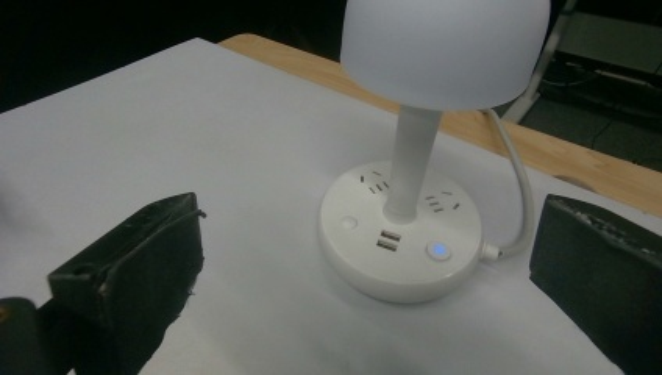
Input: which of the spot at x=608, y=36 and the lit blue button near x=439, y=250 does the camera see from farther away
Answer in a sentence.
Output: Measured from the camera, the farther of the spot at x=608, y=36 and the lit blue button near x=439, y=250 is the spot at x=608, y=36.
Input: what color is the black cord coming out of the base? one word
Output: White
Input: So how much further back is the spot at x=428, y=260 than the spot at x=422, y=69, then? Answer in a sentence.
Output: The distance from the camera to the spot at x=428, y=260 minus the distance to the spot at x=422, y=69 comes out to 8.7 cm.
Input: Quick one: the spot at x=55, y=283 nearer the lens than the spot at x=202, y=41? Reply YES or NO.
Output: YES
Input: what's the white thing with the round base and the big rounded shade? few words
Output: A table lamp
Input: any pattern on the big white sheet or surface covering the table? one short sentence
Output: No, it looks plain white with no pattern.
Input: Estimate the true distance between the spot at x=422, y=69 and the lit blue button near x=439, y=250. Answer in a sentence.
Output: The real-world distance between the spot at x=422, y=69 and the lit blue button near x=439, y=250 is approximately 12.9 cm.
